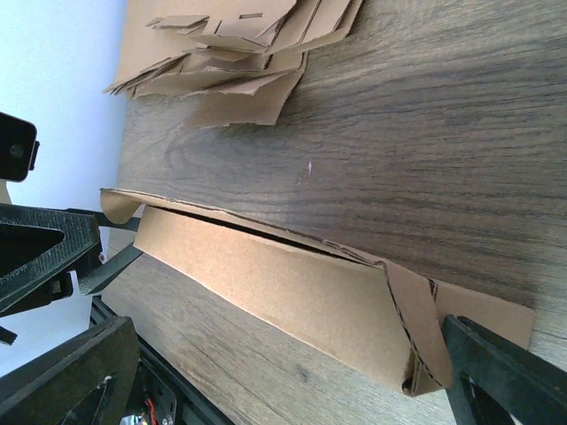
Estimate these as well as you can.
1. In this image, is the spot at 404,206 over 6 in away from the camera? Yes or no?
Yes.
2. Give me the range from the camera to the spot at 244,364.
About 13.5 in.
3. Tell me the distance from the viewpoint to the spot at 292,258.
About 4.5 in.
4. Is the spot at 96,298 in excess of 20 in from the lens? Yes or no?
Yes.
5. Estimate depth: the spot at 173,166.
About 19.6 in.
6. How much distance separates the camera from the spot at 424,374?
About 3.4 in.
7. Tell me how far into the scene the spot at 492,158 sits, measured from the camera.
About 7.9 in.
